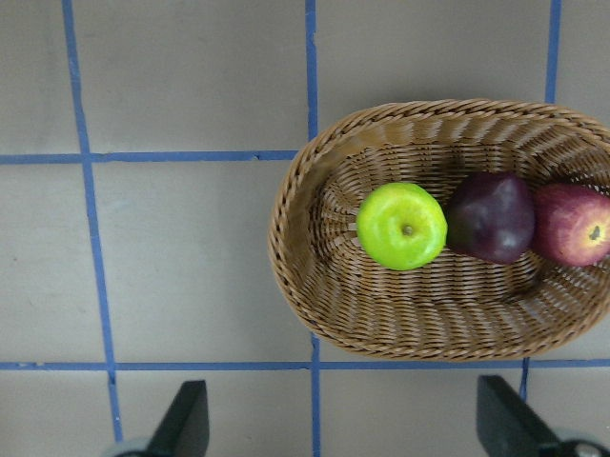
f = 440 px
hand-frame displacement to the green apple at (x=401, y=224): right by 0.070m, up by 0.036m, forward by 0.231m
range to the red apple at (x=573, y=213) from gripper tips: 0.320m
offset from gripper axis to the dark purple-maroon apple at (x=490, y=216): right by 0.147m, up by 0.043m
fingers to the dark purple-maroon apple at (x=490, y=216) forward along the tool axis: 0.233m
